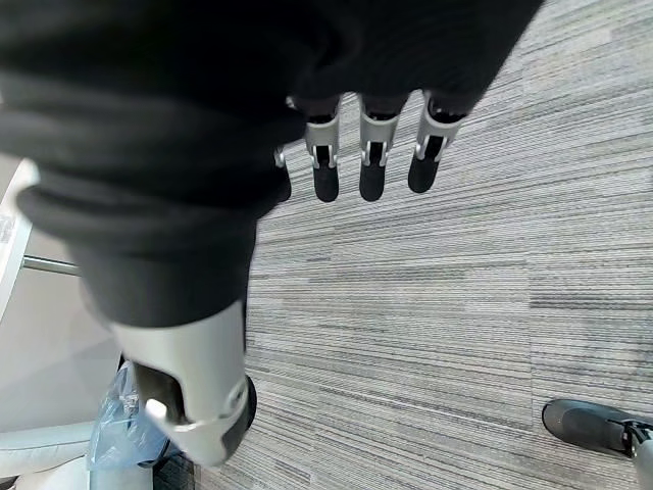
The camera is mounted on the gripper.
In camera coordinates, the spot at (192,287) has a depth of six centimetres.
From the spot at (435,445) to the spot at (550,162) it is fifty-two centimetres.
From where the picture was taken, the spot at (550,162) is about fifty-four centimetres away.
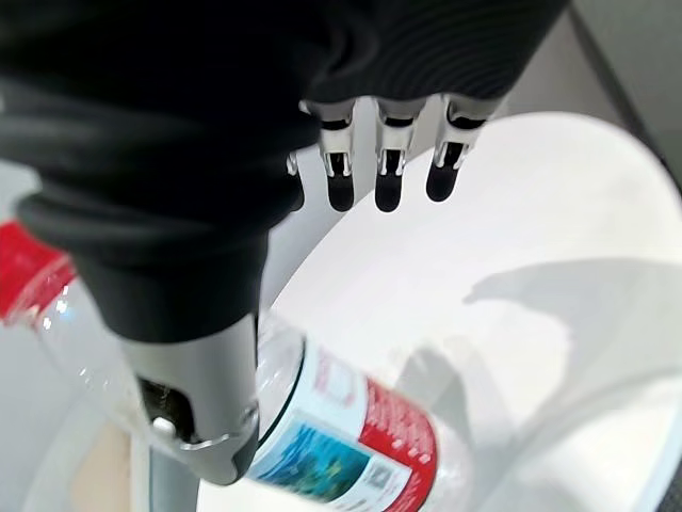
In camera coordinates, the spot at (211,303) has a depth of five centimetres.
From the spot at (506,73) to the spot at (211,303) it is eight centimetres.
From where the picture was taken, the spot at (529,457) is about fifteen centimetres away.
